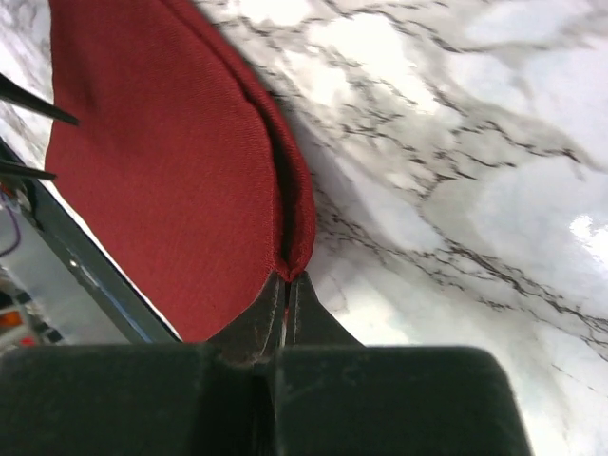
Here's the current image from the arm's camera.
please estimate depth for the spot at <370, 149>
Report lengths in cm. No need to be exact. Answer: Roughly 15 centimeters from the viewpoint.
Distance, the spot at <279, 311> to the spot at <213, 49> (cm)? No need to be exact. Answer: roughly 13 centimeters
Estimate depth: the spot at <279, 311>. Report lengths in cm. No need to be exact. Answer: I'd estimate 10 centimeters.
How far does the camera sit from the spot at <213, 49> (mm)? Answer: Maybe 171 millimeters.
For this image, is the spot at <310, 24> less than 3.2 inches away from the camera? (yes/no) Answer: no
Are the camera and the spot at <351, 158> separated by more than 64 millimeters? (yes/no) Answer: yes
